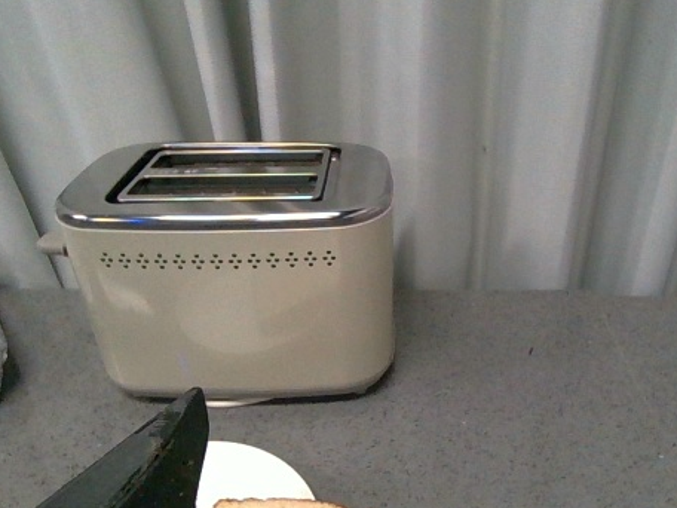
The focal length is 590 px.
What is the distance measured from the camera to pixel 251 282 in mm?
441

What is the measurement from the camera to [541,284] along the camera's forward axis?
663 mm

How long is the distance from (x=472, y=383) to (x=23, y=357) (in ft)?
1.41

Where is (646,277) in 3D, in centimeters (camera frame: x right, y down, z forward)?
(34.9, 2.6, 64.1)

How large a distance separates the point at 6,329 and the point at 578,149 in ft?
2.00

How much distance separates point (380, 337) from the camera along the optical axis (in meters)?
0.49

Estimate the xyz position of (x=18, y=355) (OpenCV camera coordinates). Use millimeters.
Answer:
(-308, 99, 594)

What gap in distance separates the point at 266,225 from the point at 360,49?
270mm

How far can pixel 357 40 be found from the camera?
59.5 centimetres

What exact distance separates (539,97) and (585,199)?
12.6 centimetres

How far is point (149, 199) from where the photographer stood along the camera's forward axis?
44.8cm

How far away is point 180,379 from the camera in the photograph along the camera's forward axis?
0.50 meters

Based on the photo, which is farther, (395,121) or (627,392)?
(395,121)

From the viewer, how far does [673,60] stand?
540 mm

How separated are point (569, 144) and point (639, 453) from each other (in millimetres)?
296

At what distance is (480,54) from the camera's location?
577 mm

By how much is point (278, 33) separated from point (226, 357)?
0.30 m

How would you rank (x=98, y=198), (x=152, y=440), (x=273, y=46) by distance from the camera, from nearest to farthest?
(x=152, y=440) < (x=98, y=198) < (x=273, y=46)

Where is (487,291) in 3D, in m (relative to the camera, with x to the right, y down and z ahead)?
(0.168, 0.043, 0.654)

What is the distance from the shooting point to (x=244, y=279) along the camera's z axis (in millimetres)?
440

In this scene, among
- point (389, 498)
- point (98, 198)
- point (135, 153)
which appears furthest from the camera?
point (135, 153)

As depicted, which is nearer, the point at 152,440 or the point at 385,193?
the point at 152,440

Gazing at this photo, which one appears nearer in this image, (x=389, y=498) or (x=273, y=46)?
(x=389, y=498)
